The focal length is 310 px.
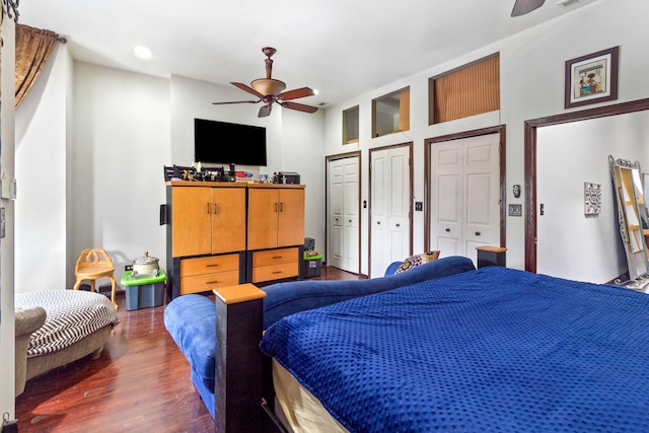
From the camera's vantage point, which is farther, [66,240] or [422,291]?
[66,240]

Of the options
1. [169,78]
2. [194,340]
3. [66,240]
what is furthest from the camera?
[169,78]

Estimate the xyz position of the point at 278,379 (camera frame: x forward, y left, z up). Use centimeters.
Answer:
(122, 18, -64)

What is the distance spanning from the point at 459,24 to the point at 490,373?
3242 millimetres

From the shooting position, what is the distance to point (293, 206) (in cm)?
458

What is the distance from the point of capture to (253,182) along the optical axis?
433 cm

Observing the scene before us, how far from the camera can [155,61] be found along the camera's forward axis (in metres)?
3.78

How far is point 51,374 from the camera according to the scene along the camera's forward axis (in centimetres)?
220

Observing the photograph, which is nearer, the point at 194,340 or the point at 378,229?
the point at 194,340

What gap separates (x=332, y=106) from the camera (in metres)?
5.62

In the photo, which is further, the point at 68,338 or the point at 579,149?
the point at 579,149

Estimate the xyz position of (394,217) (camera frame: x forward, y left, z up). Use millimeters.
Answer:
(4539, -1036, -15)

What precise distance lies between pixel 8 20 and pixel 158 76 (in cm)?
324

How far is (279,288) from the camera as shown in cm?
146

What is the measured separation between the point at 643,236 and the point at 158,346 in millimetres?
6682

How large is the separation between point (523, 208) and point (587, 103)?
41.1 inches

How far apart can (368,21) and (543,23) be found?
168 centimetres

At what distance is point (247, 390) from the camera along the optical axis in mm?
1209

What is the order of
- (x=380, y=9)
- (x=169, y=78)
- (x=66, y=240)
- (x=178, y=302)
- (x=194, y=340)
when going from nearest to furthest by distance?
(x=194, y=340) → (x=178, y=302) → (x=380, y=9) → (x=66, y=240) → (x=169, y=78)

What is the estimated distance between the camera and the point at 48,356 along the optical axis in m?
2.04

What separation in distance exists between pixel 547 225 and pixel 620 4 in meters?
2.15

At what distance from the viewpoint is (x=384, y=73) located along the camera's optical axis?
4148 mm

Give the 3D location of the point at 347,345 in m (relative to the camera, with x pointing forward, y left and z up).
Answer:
(0.99, -0.07, -0.41)
